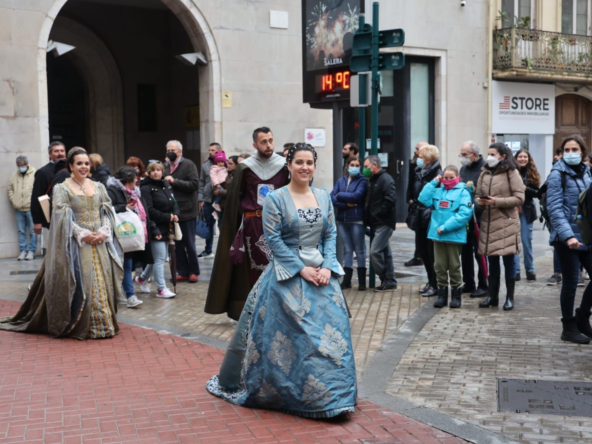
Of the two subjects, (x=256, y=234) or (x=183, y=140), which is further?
(x=183, y=140)

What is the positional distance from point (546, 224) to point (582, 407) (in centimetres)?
420

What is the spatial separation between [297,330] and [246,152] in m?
11.0

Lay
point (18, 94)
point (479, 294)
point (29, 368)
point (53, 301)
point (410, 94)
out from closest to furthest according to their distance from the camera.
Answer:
point (29, 368) → point (53, 301) → point (479, 294) → point (18, 94) → point (410, 94)

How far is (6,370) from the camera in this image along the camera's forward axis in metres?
6.41

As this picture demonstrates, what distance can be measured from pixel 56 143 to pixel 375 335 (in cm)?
509

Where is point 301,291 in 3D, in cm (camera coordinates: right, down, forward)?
(4, 45, 522)

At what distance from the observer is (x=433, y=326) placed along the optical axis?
314 inches

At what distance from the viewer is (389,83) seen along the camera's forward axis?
1874 cm

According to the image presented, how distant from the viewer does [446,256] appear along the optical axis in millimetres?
8897

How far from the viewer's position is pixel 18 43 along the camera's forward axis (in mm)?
13358

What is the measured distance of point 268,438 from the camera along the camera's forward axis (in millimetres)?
4816

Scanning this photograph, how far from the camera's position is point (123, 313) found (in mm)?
8821

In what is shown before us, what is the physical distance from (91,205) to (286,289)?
3.29 meters

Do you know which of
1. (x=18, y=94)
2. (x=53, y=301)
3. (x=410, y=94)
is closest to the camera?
(x=53, y=301)

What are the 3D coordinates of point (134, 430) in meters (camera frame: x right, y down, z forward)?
(-1.00, 1.30, 4.93)

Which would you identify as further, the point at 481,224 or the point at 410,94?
the point at 410,94

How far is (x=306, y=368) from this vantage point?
507cm

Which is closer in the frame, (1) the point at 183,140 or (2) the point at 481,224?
(2) the point at 481,224

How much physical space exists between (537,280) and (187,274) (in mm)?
4789

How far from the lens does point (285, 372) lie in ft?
16.9

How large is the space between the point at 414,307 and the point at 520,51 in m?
13.2

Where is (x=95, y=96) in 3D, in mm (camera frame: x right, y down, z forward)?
(-4901, -3062, 19435)
